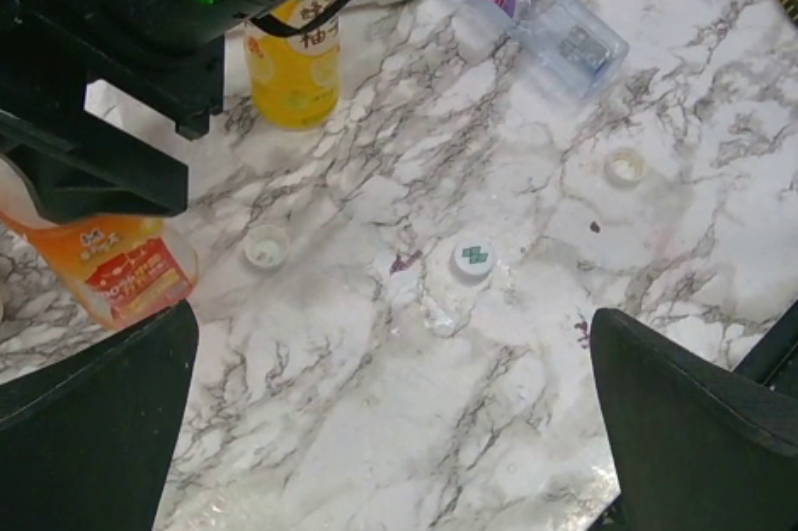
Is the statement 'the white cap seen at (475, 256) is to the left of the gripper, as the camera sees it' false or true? False.
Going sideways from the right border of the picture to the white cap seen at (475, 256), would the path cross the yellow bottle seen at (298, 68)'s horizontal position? No.
